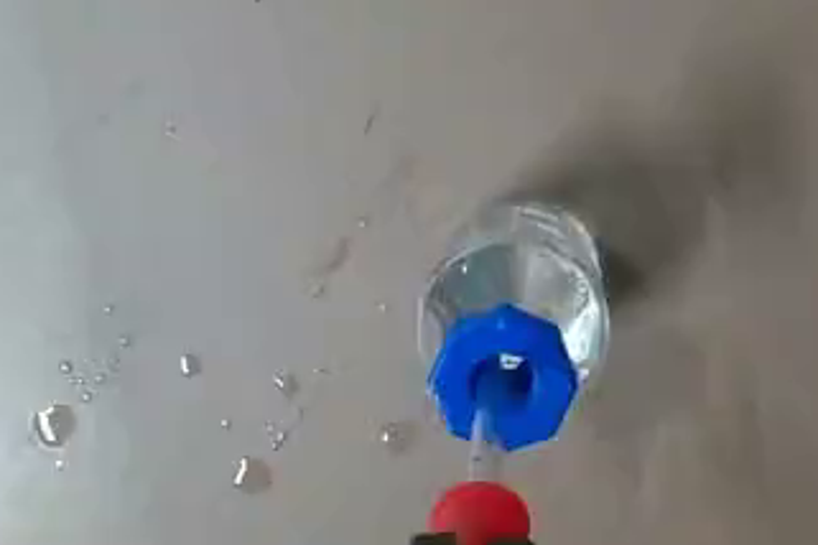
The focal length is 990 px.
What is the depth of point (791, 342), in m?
0.346
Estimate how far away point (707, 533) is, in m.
0.364
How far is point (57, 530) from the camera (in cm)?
36.7
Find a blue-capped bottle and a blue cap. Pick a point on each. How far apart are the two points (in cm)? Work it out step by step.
Blue-capped bottle: at (513, 306), depth ≈ 24.5 cm
Blue cap: at (523, 390), depth ≈ 24.2 cm
Gap across the image ≈ 2.1 cm
Depth gap = 24.5 - 24.2 = 0.3 cm
Total distance = √(gap across the image² + depth gap²) = √(2.1² + 0.3²) = 2.1 cm
